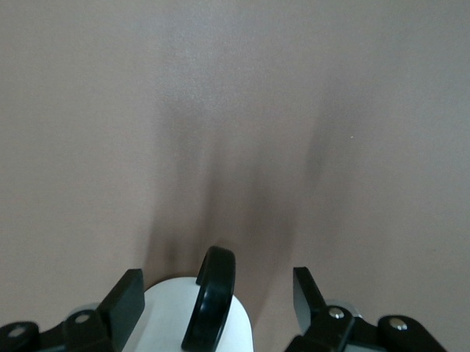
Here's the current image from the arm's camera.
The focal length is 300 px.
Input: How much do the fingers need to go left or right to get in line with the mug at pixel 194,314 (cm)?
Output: My estimate is 1.0 cm left.
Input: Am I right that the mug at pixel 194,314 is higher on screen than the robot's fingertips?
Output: No.
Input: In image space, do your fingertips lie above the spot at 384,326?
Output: Yes.
